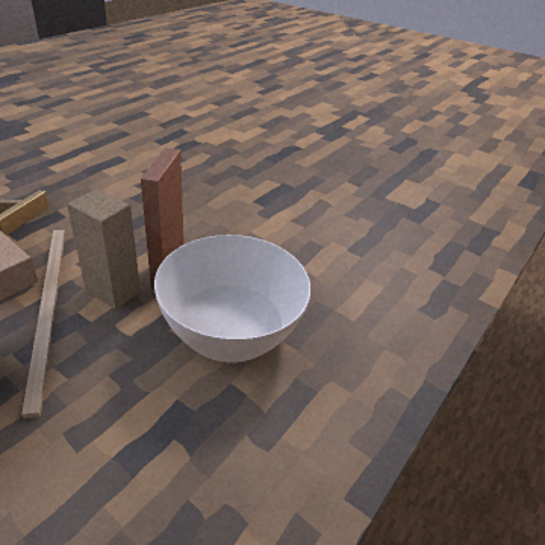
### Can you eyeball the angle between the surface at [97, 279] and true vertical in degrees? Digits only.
0

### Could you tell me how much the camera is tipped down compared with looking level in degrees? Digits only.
40

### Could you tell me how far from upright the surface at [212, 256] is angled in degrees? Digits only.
19

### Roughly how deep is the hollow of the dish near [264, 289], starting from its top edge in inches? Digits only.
2.0

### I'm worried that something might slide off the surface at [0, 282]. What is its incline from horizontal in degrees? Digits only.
89

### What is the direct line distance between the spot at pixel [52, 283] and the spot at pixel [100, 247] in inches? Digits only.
3.8

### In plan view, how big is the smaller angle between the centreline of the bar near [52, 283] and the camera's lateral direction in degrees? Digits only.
76

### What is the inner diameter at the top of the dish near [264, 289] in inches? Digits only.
5.2

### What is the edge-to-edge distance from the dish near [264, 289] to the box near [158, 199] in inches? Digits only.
0.5

